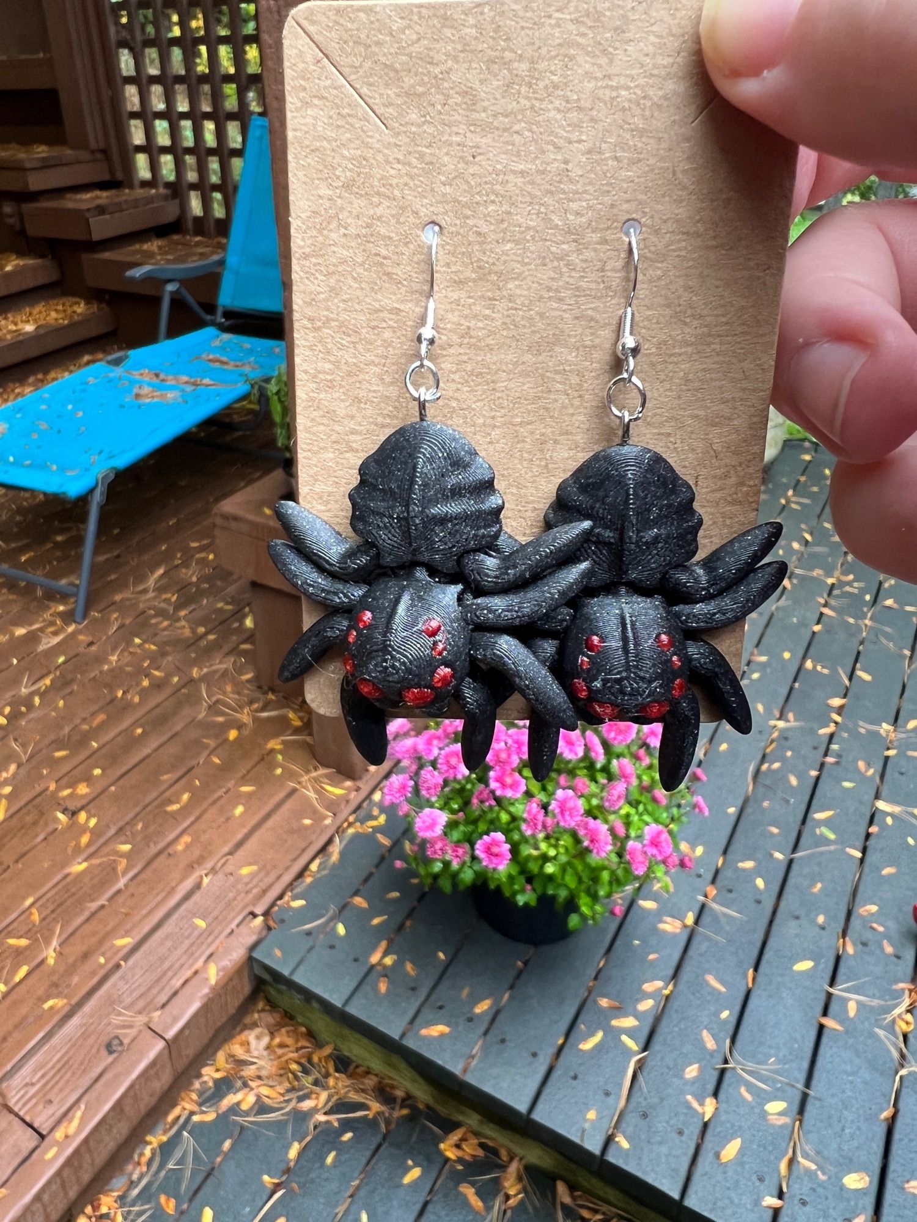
width of the black spider figurine @ (x=427, y=591) ... 36 millimeters
longest extent of the spider earring @ (x=647, y=586) ... 65 millimeters
the silver earring hook @ (x=627, y=342) maximum length ... 26 millimeters
the black spider figurine @ (x=427, y=591) depth value ... 144 millimeters
the spider earring @ (x=647, y=586) camera depth ... 149 millimeters
